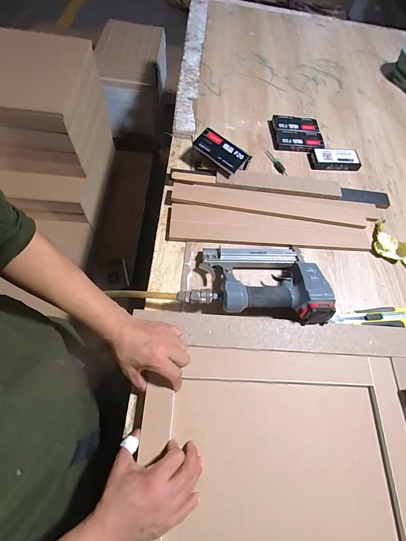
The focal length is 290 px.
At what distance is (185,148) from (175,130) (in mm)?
85

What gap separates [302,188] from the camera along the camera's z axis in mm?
605

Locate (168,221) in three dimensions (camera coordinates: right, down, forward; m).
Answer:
(-0.072, -0.104, 0.604)

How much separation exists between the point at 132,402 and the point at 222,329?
179mm

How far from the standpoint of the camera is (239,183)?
617 mm

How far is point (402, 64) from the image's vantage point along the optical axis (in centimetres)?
71.9

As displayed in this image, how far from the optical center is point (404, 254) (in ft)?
1.85

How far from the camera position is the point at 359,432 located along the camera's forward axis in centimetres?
46.1

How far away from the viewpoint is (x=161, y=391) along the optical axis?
450 millimetres

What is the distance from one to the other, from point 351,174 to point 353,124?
0.17 meters

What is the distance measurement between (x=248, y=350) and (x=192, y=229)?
0.26 m

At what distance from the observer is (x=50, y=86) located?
1330mm

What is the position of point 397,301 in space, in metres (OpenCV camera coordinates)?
(0.374, 0.059, 0.541)

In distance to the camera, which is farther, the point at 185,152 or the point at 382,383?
the point at 185,152

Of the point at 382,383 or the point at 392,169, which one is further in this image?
the point at 392,169

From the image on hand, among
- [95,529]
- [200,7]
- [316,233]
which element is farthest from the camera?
[200,7]

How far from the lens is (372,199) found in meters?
0.62

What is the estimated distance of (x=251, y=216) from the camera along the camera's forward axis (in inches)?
23.54

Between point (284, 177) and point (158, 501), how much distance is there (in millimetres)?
595

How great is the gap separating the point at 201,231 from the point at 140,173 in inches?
45.76

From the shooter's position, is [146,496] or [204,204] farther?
[204,204]

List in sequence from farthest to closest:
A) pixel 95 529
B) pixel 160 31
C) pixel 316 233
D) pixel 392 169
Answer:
1. pixel 160 31
2. pixel 392 169
3. pixel 316 233
4. pixel 95 529

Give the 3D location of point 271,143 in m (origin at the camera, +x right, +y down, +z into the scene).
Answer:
(0.170, -0.314, 0.680)
